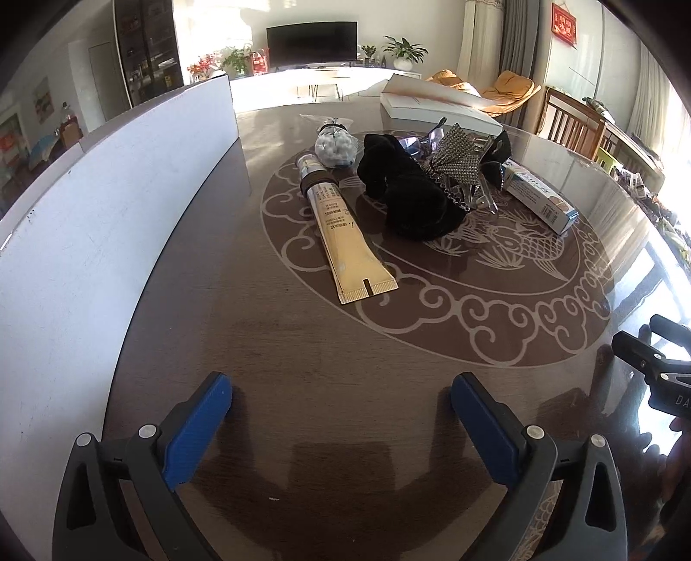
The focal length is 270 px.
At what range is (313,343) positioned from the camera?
131 mm

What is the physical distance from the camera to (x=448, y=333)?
132 mm

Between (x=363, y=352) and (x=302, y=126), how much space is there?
13.92 inches

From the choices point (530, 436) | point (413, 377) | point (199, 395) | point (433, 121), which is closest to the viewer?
point (530, 436)

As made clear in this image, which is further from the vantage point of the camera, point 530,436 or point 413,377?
point 413,377

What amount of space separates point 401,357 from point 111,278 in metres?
0.174

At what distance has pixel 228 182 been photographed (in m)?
0.233

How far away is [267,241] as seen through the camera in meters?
0.176

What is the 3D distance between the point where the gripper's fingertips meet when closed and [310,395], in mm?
23

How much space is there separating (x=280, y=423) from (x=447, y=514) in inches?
3.40

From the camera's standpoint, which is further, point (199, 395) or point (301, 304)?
point (301, 304)

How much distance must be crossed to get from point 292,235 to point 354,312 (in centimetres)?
7.5

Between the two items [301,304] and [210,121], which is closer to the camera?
[301,304]

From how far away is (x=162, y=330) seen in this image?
134 mm

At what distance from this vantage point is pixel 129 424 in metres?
0.099

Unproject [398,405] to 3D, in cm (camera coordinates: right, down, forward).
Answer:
(2.6, 4.8, 11.1)

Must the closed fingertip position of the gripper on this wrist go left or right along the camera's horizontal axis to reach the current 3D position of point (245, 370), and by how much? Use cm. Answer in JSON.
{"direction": "left", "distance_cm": 4.6}

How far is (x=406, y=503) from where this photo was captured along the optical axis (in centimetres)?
8.4

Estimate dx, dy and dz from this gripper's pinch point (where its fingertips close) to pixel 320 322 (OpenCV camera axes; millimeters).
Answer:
(-10, -22, 7)

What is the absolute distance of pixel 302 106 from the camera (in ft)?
1.386

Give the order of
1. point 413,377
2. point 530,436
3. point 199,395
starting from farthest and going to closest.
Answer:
point 413,377 > point 199,395 > point 530,436

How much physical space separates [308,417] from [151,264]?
15.7cm

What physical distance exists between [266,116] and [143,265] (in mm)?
391

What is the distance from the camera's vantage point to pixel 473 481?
87mm

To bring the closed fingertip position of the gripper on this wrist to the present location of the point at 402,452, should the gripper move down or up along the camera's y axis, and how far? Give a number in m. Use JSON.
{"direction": "down", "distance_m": 0.031}

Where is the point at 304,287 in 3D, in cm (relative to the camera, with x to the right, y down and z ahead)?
(-2.0, -0.6, 15.2)

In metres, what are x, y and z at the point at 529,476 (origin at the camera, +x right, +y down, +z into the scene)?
(0.050, 0.047, 0.045)
